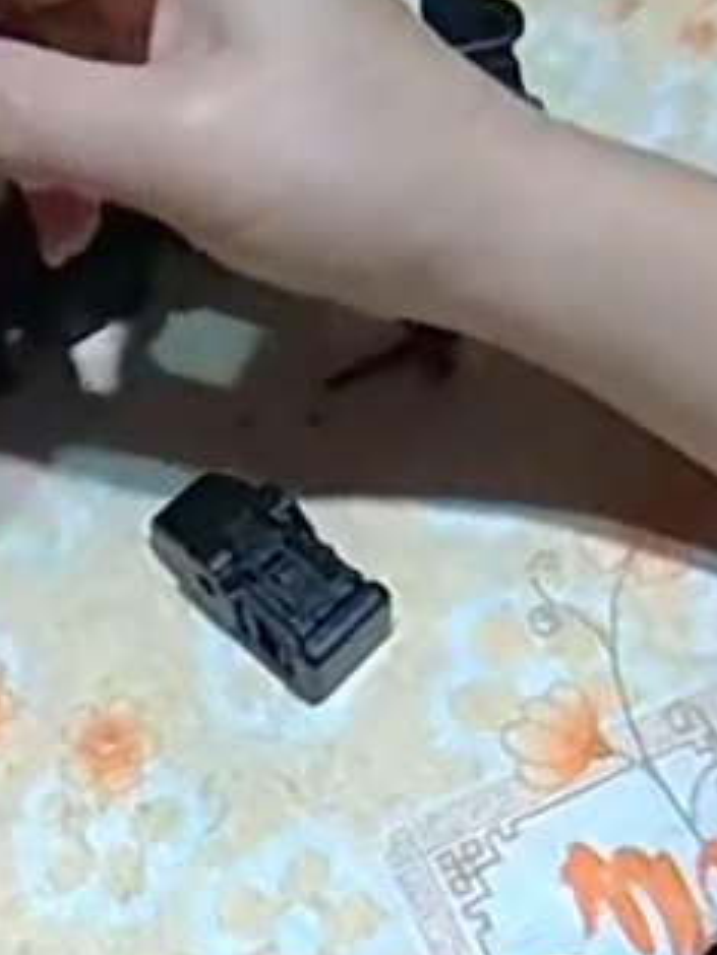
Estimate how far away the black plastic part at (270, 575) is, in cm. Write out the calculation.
Edges: (180, 491), (360, 667)
True span: about 4.8 cm
Span in pixels = sqrt((360 - 180)^2 + (667 - 491)^2) = 252 px
Focal length: about 1760 px
Depth = focal length * true span / span in pixels = 1760 * 4.8 / 252 = 33.5 cm
